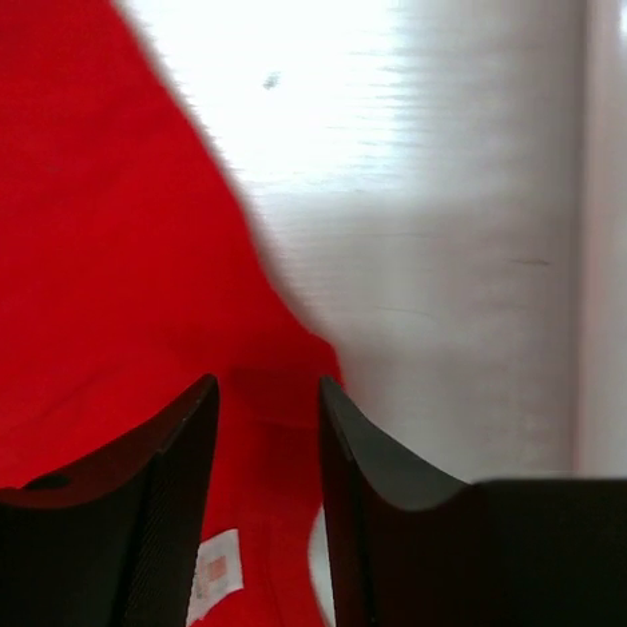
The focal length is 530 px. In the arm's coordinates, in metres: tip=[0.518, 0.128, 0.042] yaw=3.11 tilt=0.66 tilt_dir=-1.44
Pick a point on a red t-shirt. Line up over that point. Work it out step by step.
Red t-shirt: pixel (35, 242)
Going straight down, the gripper lands at: (278, 361)
Offset right in the picture ≈ -0.079 m
Offset up in the picture ≈ 0.039 m
Picture right, in the arm's axes = (cos(yaw), sin(yaw)) = (cos(3.11), sin(3.11)) = (-1.000, 0.032)
Picture up, in the arm's axes = (-sin(yaw), cos(yaw)) = (-0.032, -1.000)
Move = offset right · picture right + offset up · picture up = -0.079 · (-1.000, 0.032) + 0.039 · (-0.032, -1.000) = (0.078, -0.042) m
New position = tip + move = (0.518, 0.128) + (0.078, -0.042) = (0.596, 0.086) m
Length of the move = √(0.078² + (-0.042)²) = 0.089 m
Lined up before moving (within 0.02 m)? 0.089 ≥ 0.02, so no
